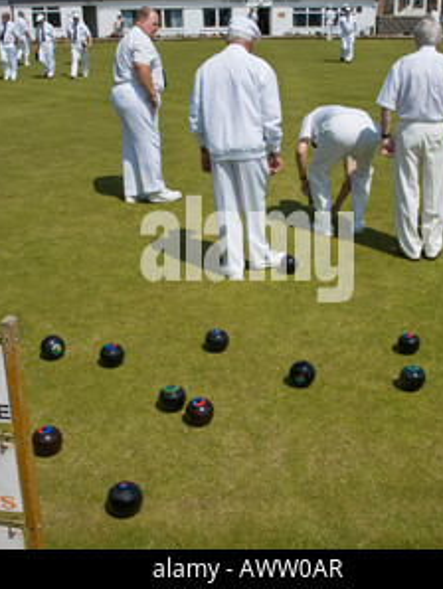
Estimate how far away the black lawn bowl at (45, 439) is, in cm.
438.3
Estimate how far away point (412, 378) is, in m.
5.109
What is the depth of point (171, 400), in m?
4.879
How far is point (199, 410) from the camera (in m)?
4.719
